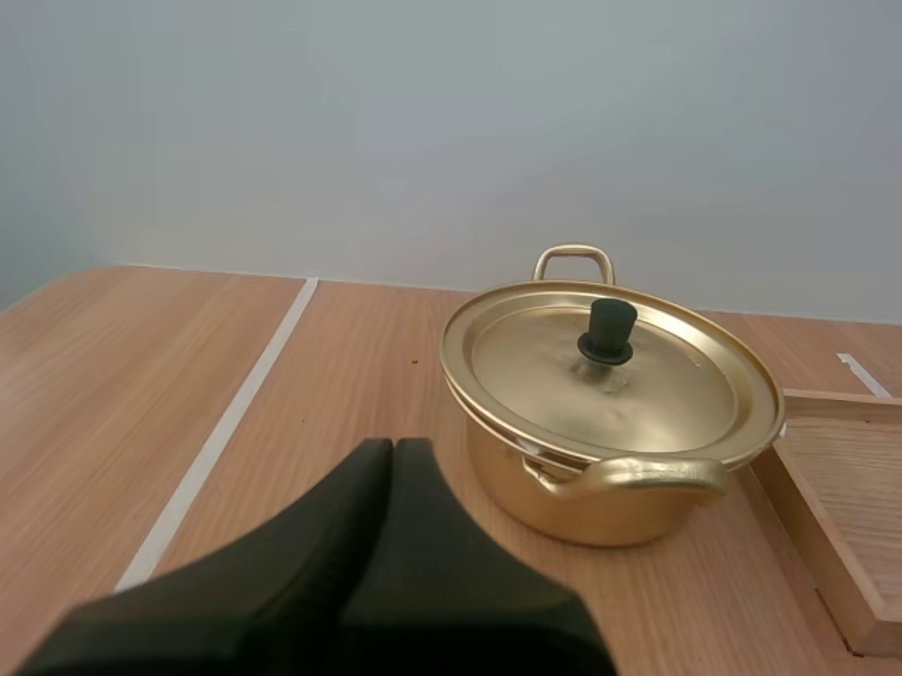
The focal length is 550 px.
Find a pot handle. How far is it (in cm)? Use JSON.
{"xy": [702, 478], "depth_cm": 19.2}
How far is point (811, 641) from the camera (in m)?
0.238
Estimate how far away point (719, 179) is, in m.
0.437
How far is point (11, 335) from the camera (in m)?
0.398
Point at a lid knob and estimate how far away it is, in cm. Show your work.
Position in the image: (602, 344)
Edges: (603, 364), (610, 299)
Span in the image = √((610 - 603)² + (364 - 299)²) = 65 px
Physical span ≈ 3.2 cm
Depth = focal length · physical span / span in the image = 550 · 3.2 / 65 = 27.1 cm
